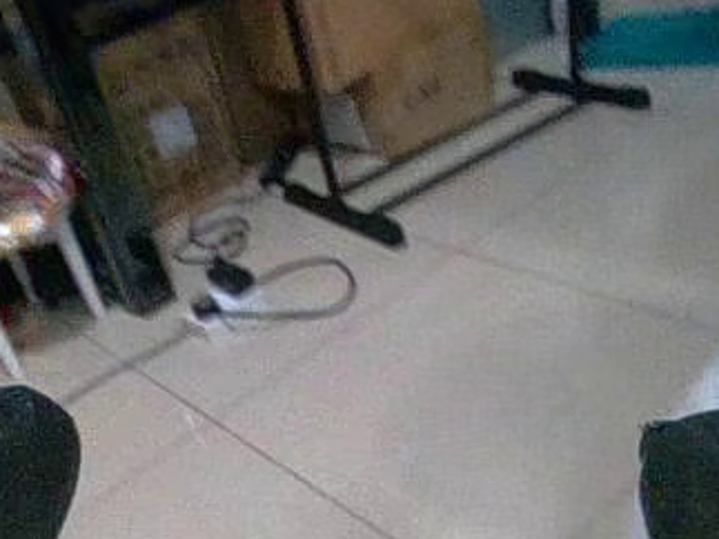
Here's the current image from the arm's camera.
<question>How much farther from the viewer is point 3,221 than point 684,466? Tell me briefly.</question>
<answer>The additional distance from the camera to point 3,221, beyond point 684,466, is 134.0 cm.</answer>
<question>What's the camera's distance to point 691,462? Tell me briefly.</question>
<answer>Along the camera's viewing axis, point 691,462 is 9.1 cm out.</answer>
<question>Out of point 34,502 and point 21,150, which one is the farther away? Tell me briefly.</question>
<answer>As for point 34,502 and point 21,150, the farther away is point 21,150.</answer>
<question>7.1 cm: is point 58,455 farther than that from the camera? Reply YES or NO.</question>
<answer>YES.</answer>
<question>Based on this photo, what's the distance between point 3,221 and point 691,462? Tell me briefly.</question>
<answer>Between point 3,221 and point 691,462, the distance is 147.5 cm.</answer>
